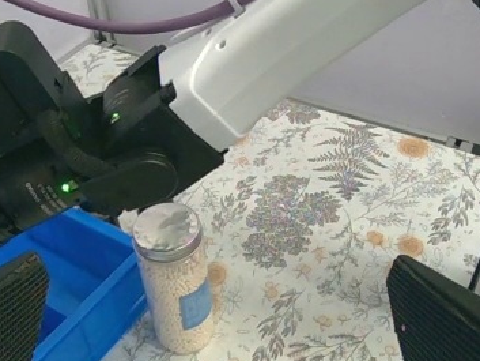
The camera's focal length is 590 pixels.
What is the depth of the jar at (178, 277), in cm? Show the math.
Actual size ≈ 5.4 cm
Edge pixels: (144, 283), (207, 273)
Apparent size = √((207 − 144)² + (283 − 273)²) = 64 px
Distance = focal length × actual size / apparent size = 590 × 5.4 / 64 = 49.8 cm
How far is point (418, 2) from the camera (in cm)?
30.6
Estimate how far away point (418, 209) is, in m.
0.693
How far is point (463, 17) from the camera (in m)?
0.745
